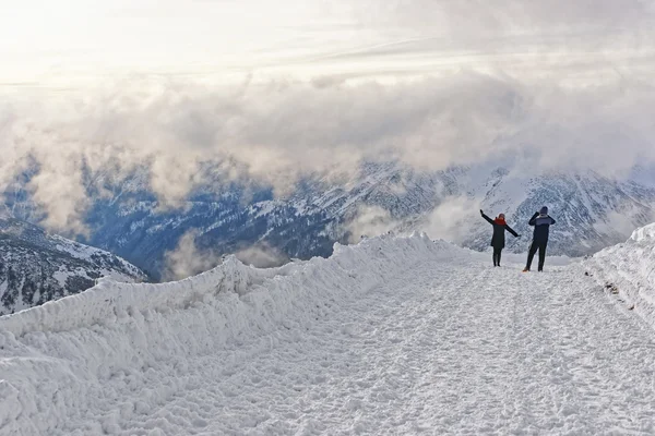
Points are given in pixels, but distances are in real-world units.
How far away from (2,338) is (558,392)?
820 centimetres

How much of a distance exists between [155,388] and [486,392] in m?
5.00

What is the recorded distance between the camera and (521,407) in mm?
8820

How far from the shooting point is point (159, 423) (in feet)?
26.3

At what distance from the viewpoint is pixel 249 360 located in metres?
11.1

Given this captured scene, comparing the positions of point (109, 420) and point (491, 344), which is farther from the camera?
point (491, 344)

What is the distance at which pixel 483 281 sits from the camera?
21.8 m

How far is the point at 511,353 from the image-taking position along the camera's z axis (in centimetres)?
1173

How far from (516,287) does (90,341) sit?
48.8 ft

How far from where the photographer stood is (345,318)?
1506 cm

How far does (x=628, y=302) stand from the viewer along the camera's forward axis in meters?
16.3

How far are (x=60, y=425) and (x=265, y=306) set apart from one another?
22.0 feet

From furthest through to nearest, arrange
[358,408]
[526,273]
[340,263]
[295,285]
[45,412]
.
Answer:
[526,273]
[340,263]
[295,285]
[358,408]
[45,412]

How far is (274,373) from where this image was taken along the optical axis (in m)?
10.5

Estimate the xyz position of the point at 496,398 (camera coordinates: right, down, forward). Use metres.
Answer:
(2.54, 2.72, 9.26)

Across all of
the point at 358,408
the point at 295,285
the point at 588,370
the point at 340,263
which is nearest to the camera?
the point at 358,408

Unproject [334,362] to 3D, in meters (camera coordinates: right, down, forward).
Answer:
(0.13, 2.66, 11.33)

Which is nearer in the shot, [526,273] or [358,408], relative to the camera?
[358,408]

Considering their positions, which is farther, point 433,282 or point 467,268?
point 467,268

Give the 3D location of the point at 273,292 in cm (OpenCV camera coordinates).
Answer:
(-130, 179, 1477)

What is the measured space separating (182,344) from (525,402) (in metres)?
5.81

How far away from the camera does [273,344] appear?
12.1 metres

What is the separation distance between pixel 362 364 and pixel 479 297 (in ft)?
26.8
